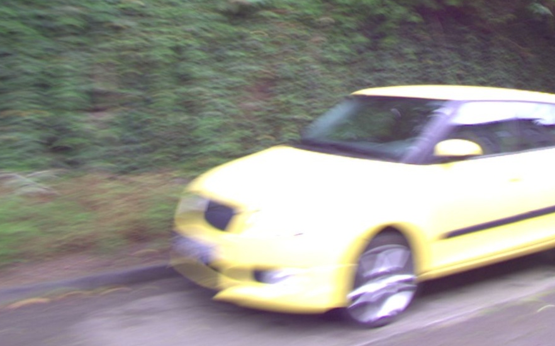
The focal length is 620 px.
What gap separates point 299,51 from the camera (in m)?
7.15

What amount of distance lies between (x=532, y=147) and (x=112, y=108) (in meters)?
3.93

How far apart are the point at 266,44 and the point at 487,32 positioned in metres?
3.81

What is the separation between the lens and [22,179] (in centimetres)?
528

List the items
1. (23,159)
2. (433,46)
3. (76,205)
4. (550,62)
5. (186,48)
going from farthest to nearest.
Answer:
1. (550,62)
2. (433,46)
3. (186,48)
4. (23,159)
5. (76,205)

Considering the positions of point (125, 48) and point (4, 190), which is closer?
point (4, 190)

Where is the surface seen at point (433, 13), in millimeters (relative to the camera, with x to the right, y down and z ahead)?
(2187, -2151, 8426)

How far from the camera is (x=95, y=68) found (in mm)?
5984

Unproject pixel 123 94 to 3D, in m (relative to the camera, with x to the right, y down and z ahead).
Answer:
(-1.46, -0.74, 6.15)

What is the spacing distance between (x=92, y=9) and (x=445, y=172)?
3.49m

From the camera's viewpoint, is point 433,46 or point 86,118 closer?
point 86,118

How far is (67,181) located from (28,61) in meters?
1.07

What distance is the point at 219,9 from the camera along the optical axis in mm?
6467

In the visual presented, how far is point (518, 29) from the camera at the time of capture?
9226mm

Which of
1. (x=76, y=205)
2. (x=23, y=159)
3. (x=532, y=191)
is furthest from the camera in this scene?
(x=23, y=159)

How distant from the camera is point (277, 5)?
6906mm

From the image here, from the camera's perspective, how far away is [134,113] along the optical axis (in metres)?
6.24

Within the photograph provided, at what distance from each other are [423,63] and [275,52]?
2381 mm

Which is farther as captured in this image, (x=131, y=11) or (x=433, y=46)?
(x=433, y=46)

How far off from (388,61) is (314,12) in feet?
4.22

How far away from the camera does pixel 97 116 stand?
6120 mm

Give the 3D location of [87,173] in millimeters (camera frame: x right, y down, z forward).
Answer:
(-1740, -12, 6029)

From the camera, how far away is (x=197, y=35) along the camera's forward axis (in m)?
6.39
